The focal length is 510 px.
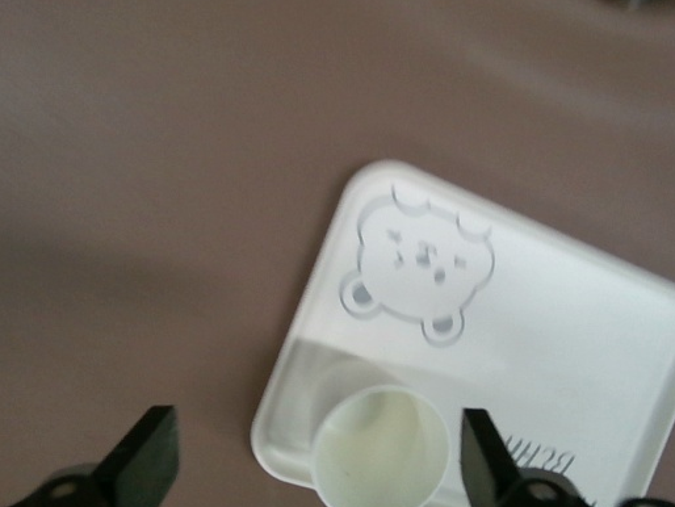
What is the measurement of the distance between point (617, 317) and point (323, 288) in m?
0.227

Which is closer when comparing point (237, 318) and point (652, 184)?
point (237, 318)

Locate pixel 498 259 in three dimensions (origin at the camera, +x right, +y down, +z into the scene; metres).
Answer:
(0.114, 0.004, 0.356)

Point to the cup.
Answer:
(381, 453)

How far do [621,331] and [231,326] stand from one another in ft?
0.950

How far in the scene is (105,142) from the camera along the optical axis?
12.15 inches

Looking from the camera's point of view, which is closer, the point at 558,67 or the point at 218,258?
the point at 218,258

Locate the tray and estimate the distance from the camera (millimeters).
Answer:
[582, 344], 376 millimeters

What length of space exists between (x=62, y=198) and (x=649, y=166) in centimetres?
40.8

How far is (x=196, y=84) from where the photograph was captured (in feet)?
1.031

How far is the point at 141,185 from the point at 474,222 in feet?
0.720

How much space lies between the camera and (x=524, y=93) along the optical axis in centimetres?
35.3

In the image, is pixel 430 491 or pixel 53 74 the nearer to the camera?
pixel 430 491

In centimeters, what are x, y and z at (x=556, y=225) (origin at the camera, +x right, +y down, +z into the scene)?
(16.0, -2.1, 36.6)

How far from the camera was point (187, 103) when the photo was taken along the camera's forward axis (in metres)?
0.314

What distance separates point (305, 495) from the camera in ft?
1.159

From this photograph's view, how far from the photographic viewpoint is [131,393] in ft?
1.069

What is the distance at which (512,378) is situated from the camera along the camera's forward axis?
0.368 meters

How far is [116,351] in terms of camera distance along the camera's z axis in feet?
1.055
